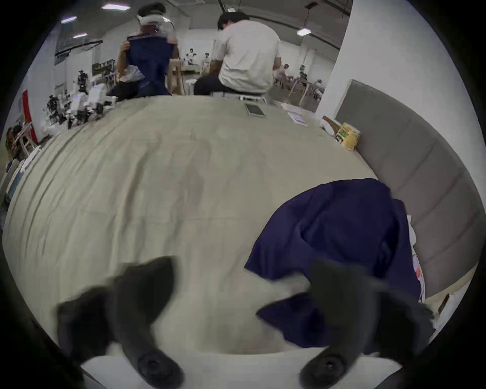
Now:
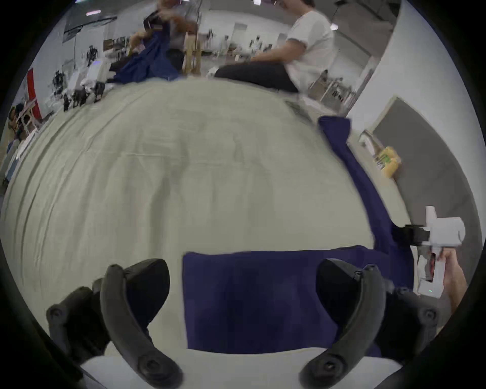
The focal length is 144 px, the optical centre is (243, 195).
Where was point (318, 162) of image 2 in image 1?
[258, 136]
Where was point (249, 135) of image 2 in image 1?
[205, 126]
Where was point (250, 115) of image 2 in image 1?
[210, 116]
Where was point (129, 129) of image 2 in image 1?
[128, 131]
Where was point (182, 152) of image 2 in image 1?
[160, 138]
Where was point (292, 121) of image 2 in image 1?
[245, 116]
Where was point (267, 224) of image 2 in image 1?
[204, 165]
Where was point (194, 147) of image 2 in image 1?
[167, 136]
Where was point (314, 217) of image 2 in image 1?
[243, 163]
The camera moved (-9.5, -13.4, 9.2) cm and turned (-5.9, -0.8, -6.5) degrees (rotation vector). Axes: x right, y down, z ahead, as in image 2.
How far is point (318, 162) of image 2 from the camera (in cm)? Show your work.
Same point in image 1: (258, 136)
Lens distortion: too large to triangulate
Estimated depth: about 29.2 cm
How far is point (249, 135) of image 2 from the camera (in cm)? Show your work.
Same point in image 1: (205, 126)
Lens distortion: too large to triangulate
Estimated depth: about 27.7 cm
